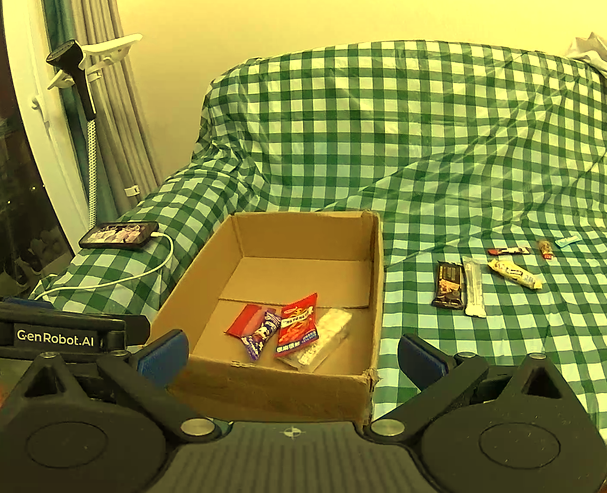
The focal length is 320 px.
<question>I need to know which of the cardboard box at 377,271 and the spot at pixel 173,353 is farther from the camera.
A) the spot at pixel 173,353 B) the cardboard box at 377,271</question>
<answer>B)</answer>
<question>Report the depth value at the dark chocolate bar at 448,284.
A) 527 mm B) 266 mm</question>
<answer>A)</answer>
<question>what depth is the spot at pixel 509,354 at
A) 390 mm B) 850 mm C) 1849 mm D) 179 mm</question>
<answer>A)</answer>
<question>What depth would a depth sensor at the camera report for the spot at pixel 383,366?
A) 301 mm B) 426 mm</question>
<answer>B)</answer>
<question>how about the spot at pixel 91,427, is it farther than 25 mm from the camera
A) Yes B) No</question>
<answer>A)</answer>
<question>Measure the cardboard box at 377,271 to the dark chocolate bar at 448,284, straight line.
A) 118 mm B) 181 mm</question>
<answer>B)</answer>
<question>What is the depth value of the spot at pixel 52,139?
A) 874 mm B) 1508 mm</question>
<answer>A)</answer>
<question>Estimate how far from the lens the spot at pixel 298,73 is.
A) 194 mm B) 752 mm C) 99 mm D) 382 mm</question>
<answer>B)</answer>
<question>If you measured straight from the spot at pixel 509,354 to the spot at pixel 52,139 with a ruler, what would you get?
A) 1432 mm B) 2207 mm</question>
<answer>A)</answer>
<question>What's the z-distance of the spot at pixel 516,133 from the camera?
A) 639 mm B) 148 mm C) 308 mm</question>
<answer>A)</answer>
